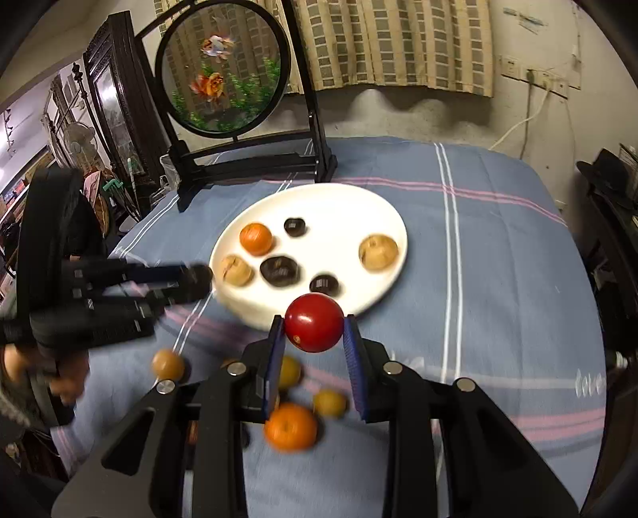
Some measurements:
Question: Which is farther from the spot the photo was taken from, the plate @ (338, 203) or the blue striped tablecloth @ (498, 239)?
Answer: The plate.

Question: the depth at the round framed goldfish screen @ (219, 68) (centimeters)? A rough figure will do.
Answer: 31 cm.

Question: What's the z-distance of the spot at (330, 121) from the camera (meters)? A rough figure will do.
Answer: 0.98 m.

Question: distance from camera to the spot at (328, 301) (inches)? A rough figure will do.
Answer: 5 in.

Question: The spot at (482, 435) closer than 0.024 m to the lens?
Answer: No.

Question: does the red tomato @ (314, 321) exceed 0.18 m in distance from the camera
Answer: No.

